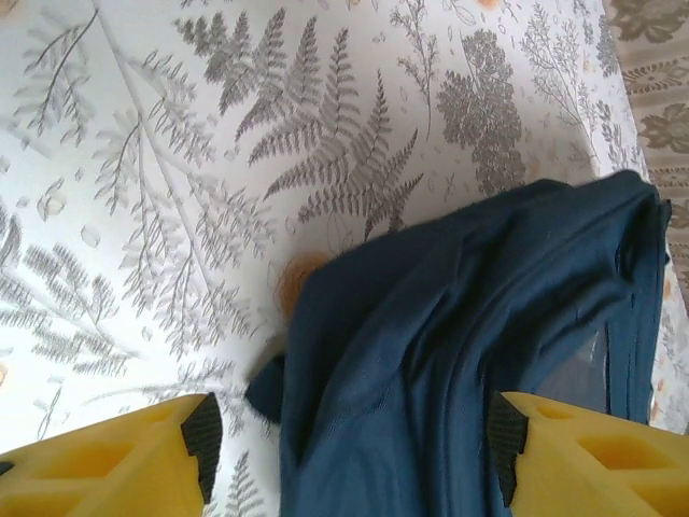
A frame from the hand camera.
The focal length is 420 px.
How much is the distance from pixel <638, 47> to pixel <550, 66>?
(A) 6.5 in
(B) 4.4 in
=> (A)
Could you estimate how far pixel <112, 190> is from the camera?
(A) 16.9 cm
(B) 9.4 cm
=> (A)
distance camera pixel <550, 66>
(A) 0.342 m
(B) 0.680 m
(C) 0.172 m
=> (A)
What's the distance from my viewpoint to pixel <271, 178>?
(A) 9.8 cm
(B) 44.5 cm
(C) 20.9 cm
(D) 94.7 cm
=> (C)
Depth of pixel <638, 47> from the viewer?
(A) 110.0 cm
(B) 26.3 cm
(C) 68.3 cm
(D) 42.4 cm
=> (D)
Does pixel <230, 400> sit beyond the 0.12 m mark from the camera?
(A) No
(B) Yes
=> (B)
